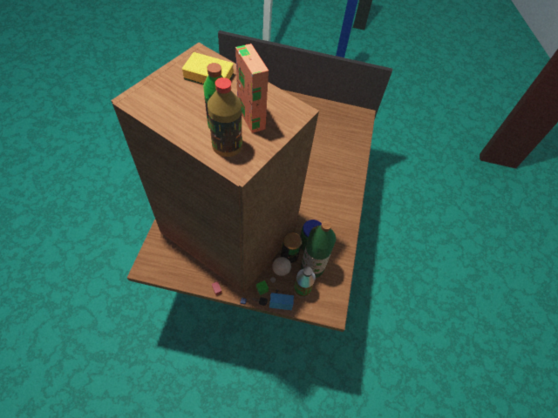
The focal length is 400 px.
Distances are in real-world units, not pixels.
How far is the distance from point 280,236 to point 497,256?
60.39 inches

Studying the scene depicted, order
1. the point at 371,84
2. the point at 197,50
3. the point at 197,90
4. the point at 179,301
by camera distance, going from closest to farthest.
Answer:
the point at 197,90, the point at 197,50, the point at 371,84, the point at 179,301

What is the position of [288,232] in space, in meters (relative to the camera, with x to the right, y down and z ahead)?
(0.033, 0.084, 1.462)

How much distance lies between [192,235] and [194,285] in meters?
0.209

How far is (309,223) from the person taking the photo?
1.444 metres

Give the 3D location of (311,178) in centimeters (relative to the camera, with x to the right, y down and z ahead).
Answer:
(13.9, -13.1, 170.5)

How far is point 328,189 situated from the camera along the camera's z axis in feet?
5.509

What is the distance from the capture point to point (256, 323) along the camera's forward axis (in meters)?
1.979

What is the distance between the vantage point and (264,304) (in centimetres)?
139.3

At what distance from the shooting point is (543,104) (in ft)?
7.221

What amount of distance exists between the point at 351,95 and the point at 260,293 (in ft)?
3.493

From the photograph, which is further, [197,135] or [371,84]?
[371,84]

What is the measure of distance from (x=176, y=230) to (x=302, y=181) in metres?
0.466

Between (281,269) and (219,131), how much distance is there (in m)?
0.683

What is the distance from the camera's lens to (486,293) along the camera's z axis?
214.0 cm

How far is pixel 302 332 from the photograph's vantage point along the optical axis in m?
1.970

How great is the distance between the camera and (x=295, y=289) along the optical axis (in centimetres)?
140.1

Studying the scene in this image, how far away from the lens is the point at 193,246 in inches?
54.37

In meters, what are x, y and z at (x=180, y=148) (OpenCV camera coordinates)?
(-0.225, -0.138, 0.926)

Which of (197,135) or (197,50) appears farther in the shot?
(197,50)

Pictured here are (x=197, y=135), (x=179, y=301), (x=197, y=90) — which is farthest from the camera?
(x=179, y=301)

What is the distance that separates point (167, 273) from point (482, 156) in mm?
2186
